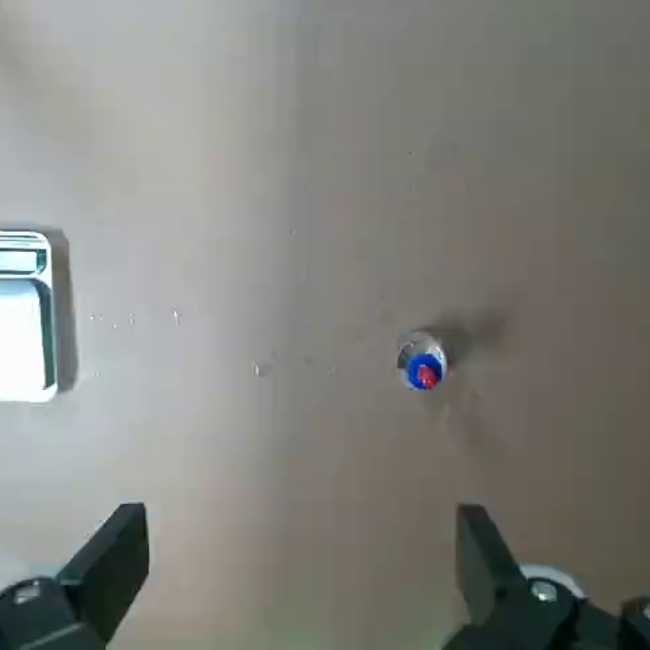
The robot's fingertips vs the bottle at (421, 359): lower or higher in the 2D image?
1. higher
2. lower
2.
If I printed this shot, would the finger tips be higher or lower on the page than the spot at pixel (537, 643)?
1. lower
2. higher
2.
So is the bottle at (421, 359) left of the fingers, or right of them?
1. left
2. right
2.
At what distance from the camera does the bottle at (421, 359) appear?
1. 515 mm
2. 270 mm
1.
